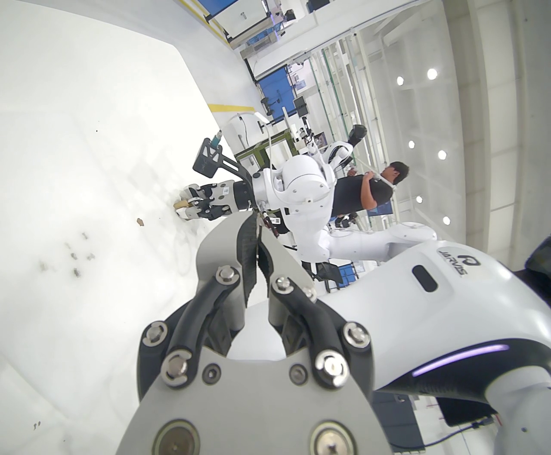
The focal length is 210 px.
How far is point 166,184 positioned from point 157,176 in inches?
0.89

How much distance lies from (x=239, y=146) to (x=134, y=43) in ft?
8.85

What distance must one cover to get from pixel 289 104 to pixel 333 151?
3444 millimetres

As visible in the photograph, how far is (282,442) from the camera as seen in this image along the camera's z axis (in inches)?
1.79

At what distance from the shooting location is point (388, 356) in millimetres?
342

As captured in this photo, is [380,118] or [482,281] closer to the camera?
[482,281]

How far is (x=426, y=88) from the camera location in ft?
12.35

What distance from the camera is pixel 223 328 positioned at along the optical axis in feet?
0.29

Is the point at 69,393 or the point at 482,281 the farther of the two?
the point at 482,281

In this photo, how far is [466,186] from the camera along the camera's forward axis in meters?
3.96

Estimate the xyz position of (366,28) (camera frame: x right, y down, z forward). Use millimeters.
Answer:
(2300, -4334, 4092)

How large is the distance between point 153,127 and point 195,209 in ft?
0.66

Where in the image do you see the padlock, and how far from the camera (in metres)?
[181, 202], 0.407 metres

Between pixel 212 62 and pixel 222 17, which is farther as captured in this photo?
pixel 222 17

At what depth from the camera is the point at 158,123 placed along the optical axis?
44.0 cm

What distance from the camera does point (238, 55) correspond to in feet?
16.12

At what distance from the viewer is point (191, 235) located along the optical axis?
435mm

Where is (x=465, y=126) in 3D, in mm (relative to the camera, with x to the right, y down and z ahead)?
(3723, -1868, 3427)
